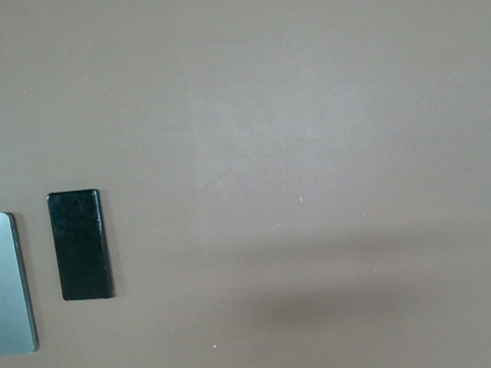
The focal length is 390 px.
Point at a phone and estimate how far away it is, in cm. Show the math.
Position in the image: (75, 210)
Opposite edges: (72, 190), (89, 298)
Size in the image = sqrt((89 - 72)^2 + (298 - 190)^2) = 109 px
Real size: about 15.6 cm
Distance = focal length * real size / size in the image = 390 * 15.6 / 109 = 55.8 cm
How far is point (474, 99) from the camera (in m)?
0.514
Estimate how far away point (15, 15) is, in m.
0.518
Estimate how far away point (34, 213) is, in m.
0.557
